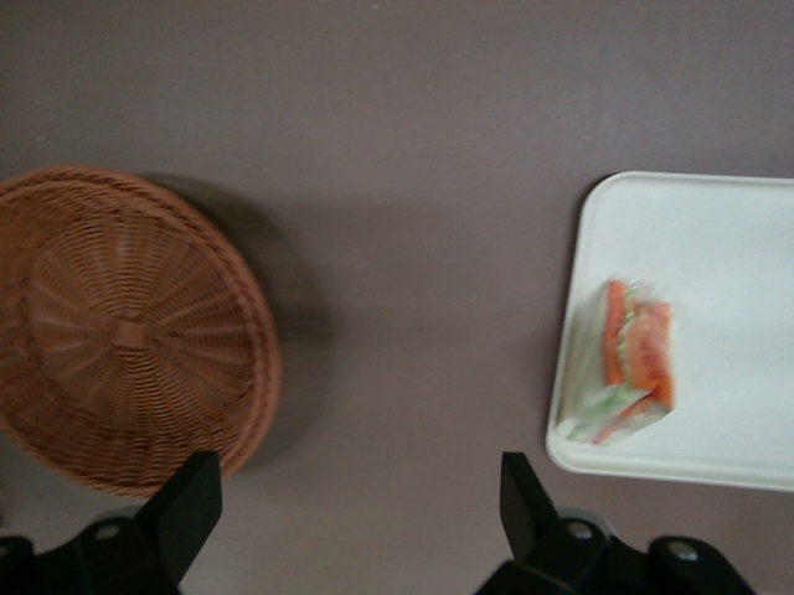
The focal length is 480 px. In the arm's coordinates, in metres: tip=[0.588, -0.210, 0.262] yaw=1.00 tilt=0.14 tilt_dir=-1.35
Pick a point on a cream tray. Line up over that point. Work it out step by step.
Cream tray: pixel (732, 248)
Going straight down, the gripper lands at: (414, 285)
Error right in the picture: about 0.252 m
Error up in the picture: about 0.035 m
Picture right, in the arm's axes = (cos(yaw), sin(yaw)) = (cos(1.00), sin(1.00)) = (0.540, 0.841)
Picture up, in the arm's axes = (-sin(yaw), cos(yaw)) = (-0.841, 0.540)
Move = error right * picture right + error up * picture up = 0.252 * (0.540, 0.841) + 0.035 * (-0.841, 0.540) = (0.107, 0.231) m
Target = tip + move = (0.588, -0.210) + (0.107, 0.231) = (0.695, 0.021) m
Distance to move = sqrt(0.107^2 + 0.231^2) = 0.255 m
Lined up before the move (within 0.02 m)? 0.255 >= 0.02, so no
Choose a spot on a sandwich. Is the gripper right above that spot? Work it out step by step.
Sandwich: pixel (620, 366)
Going straight down, the gripper lands at: (414, 285)
Error right in the picture: about 0.157 m
Error up in the picture: about -0.045 m
Picture right, in the arm's axes = (cos(yaw), sin(yaw)) = (cos(1.00), sin(1.00)) = (0.540, 0.841)
Picture up, in the arm's axes = (-sin(yaw), cos(yaw)) = (-0.841, 0.540)
Move = error right * picture right + error up * picture up = 0.157 * (0.540, 0.841) + (-0.045) * (-0.841, 0.540) = (0.123, 0.108) m
Target = tip + move = (0.588, -0.210) + (0.123, 0.108) = (0.711, -0.102) m
Distance to move = sqrt(0.123^2 + 0.108^2) = 0.164 m
Lined up (within 0.02 m)? 0.164 >= 0.02, so no
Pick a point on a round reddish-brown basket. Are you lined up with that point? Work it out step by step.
Round reddish-brown basket: pixel (125, 335)
Going straight down, the gripper lands at: (414, 285)
Error right in the picture: about -0.264 m
Error up in the picture: about -0.047 m
Picture right, in the arm's axes = (cos(yaw), sin(yaw)) = (cos(1.00), sin(1.00)) = (0.540, 0.841)
Picture up, in the arm's axes = (-sin(yaw), cos(yaw)) = (-0.841, 0.540)
Move = error right * picture right + error up * picture up = -0.264 * (0.540, 0.841) + (-0.047) * (-0.841, 0.540) = (-0.103, -0.247) m
Target = tip + move = (0.588, -0.210) + (-0.103, -0.247) = (0.485, -0.457) m
Distance to move = sqrt((-0.103)^2 + (-0.247)^2) = 0.268 m
Lined up (within 0.02 m)? 0.268 >= 0.02, so no
